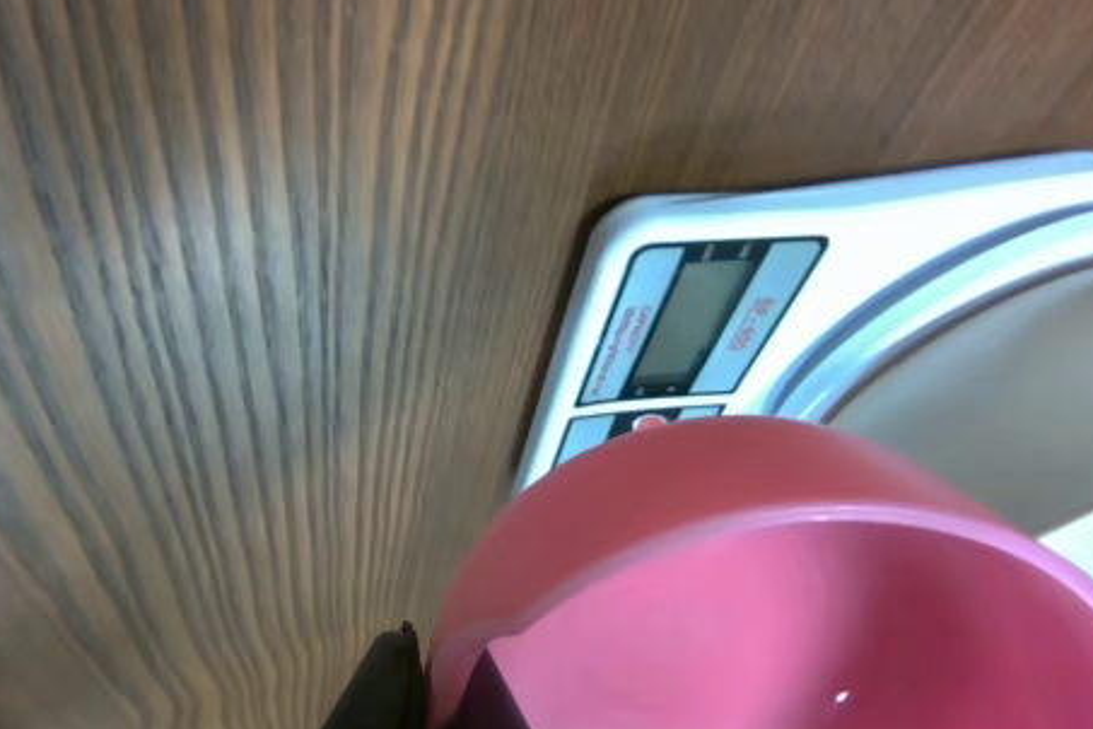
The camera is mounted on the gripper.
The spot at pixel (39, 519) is 0.0 inches above the table.
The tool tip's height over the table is 4.5 inches.
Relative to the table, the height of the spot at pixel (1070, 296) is 2.0 inches.
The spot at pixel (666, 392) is 0.8 inches above the table.
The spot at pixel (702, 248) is 0.7 inches above the table.
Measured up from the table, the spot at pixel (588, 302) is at 0.6 inches.
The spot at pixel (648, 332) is 0.7 inches above the table.
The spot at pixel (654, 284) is 0.7 inches above the table.
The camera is 5.6 inches above the table.
